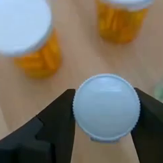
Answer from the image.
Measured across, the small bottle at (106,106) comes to 0.026 metres.
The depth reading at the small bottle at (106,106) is 0.085 metres.
